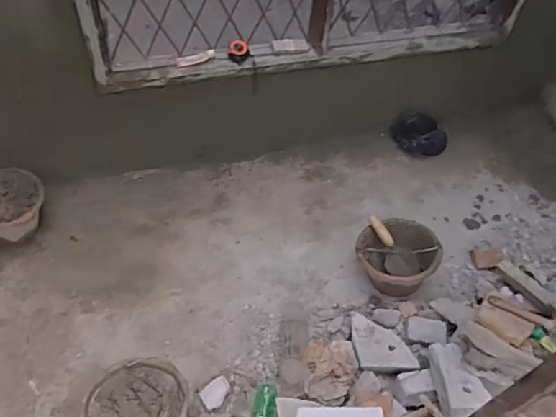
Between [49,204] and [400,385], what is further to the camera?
[49,204]

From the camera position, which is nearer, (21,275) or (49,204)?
(21,275)

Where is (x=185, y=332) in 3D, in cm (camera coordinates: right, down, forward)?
(-29.2, 39.2, 160.1)

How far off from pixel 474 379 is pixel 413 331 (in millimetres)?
250

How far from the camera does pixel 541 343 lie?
1546 mm

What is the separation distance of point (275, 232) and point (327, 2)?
0.870 metres

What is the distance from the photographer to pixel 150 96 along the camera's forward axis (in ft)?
6.229

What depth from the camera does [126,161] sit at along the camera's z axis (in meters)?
2.062

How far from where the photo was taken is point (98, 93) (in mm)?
1788

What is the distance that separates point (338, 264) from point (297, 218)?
287 mm

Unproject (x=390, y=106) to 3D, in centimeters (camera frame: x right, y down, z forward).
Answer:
(49.5, -45.1, 226.8)

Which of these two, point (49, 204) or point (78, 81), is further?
point (49, 204)

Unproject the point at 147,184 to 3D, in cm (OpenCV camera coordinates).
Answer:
(-53.9, -9.8, 208.0)

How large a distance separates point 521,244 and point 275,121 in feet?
3.584

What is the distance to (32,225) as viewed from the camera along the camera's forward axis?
5.935ft

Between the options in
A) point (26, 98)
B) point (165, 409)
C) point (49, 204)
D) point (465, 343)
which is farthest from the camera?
point (49, 204)

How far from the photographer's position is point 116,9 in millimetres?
1663

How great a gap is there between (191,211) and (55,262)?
534 millimetres

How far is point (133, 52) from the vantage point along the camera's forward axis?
1.758 m

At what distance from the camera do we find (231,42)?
184.4cm

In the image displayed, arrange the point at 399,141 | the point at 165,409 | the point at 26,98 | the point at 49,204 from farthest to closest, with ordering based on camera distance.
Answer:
1. the point at 399,141
2. the point at 49,204
3. the point at 26,98
4. the point at 165,409

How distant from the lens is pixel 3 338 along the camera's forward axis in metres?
1.568

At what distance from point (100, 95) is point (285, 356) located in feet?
3.621
